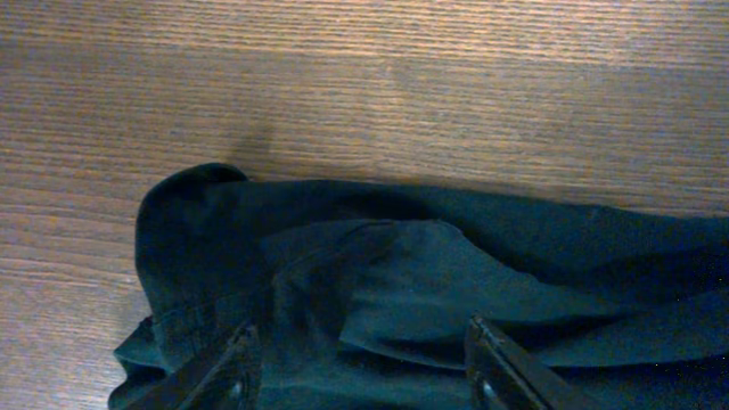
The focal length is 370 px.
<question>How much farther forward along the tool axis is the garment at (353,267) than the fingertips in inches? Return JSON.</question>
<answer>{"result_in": 1.6}</answer>
